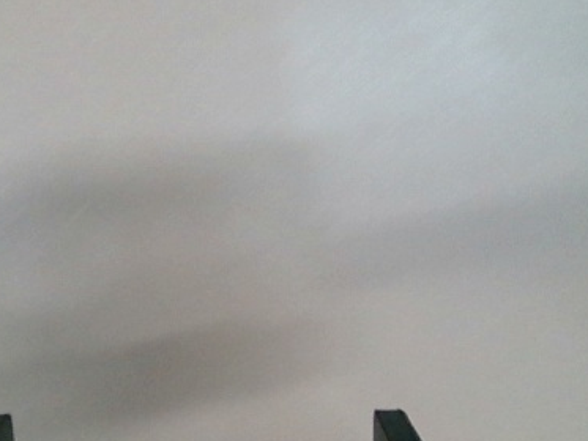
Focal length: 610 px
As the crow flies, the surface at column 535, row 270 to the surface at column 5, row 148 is 0.260m.
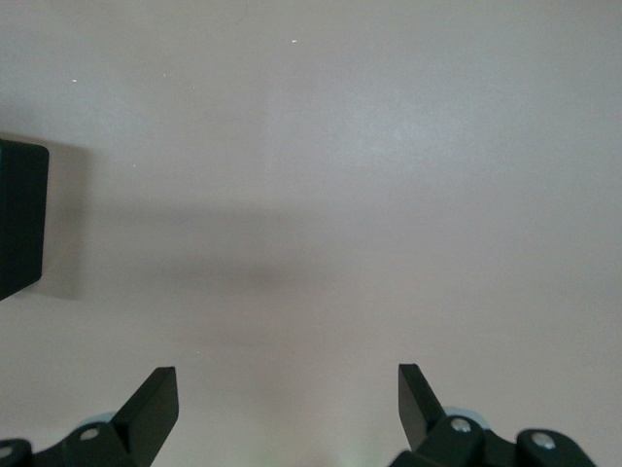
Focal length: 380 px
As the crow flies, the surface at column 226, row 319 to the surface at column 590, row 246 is 0.588m.
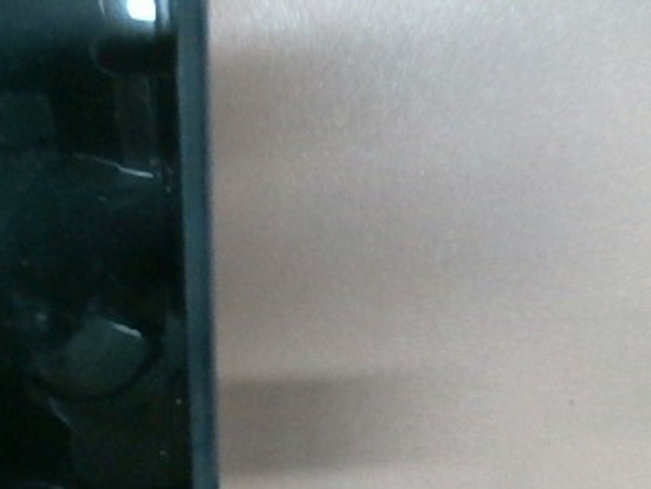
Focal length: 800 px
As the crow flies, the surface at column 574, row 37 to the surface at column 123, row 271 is 0.127m.
